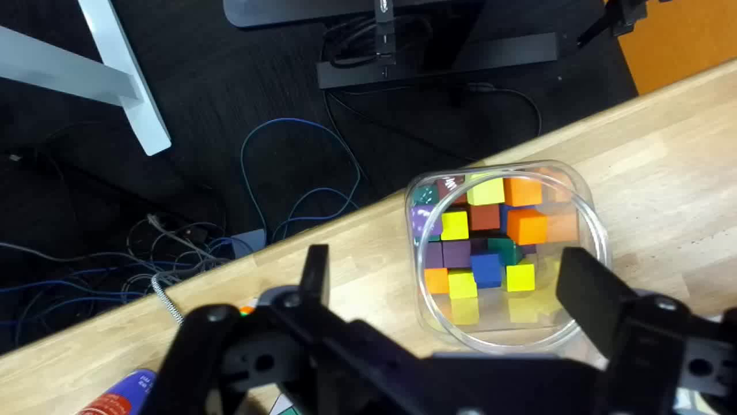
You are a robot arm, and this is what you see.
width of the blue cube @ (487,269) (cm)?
3 cm
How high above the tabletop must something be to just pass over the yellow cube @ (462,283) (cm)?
6 cm
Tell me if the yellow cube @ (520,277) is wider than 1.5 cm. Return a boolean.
true
